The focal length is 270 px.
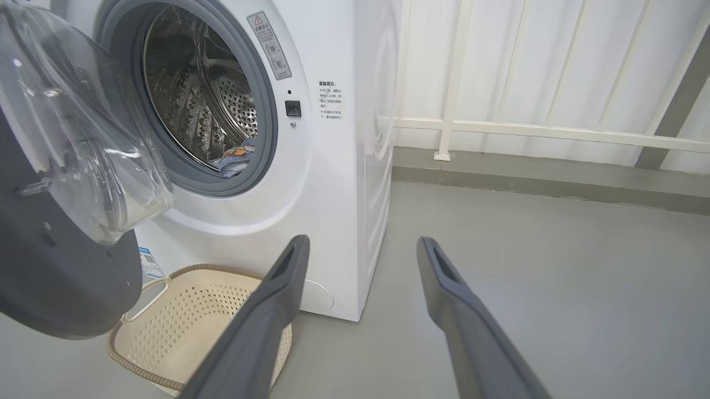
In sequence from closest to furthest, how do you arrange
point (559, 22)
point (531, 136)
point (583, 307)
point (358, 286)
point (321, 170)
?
point (321, 170) < point (358, 286) < point (583, 307) < point (559, 22) < point (531, 136)

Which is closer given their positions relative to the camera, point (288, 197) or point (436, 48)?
point (288, 197)

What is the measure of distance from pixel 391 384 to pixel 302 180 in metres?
0.396

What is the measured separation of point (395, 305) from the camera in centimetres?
63.3

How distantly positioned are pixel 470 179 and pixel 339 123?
0.893m

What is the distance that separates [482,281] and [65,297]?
0.750m

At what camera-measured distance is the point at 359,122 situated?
37.3cm

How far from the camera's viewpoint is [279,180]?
0.456 meters

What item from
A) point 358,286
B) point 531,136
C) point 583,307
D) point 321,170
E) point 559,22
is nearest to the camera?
point 321,170

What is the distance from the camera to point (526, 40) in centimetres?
95.5

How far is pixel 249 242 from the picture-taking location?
52.4 centimetres

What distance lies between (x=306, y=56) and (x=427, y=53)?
0.869 m

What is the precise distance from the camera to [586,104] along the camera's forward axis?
39.48 inches

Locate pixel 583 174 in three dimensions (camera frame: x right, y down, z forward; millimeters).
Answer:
(913, -95, 1057)

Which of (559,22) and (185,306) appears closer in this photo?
(185,306)

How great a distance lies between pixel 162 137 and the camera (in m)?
0.525

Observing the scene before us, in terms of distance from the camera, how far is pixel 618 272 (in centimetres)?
69.8

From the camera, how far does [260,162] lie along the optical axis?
445 mm

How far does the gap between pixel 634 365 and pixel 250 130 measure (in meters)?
1.023

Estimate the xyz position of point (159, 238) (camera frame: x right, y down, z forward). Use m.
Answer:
(-0.431, 0.089, 0.594)

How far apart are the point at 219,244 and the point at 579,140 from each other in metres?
1.291

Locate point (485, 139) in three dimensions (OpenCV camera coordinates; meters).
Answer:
(0.588, -0.264, 1.212)

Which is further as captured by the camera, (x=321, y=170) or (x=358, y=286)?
(x=358, y=286)
